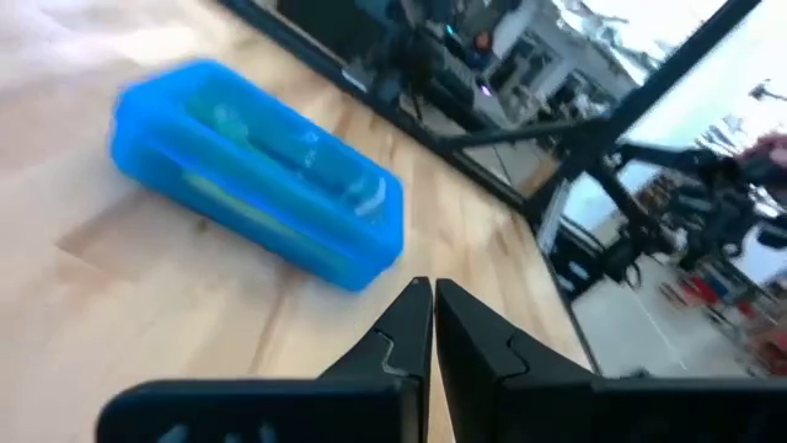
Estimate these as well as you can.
The longest measurement of the translucent blue plastic supply box is around 18.7 centimeters.
